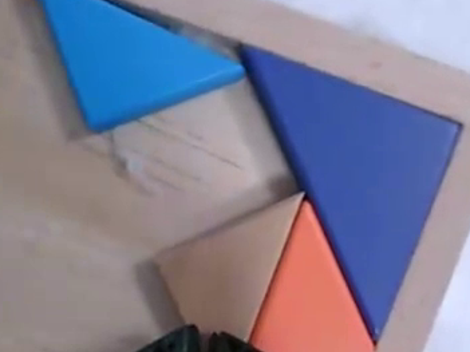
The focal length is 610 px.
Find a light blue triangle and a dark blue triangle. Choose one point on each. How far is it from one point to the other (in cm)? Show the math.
Light blue triangle: at (131, 70), depth ≈ 12.5 cm
Dark blue triangle: at (370, 154), depth ≈ 12.6 cm
Offset across the image ≈ 5.2 cm
Depth offset = 12.6 − 12.5 = 0.1 cm
Distance = √(offset across the image² + depth offset²) = √(5.2² + 0.1²) = 5.2 cm
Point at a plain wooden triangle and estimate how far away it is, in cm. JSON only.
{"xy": [218, 275], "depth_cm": 12.7}
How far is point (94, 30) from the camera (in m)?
0.124
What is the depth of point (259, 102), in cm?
13.1
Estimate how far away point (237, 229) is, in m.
0.126
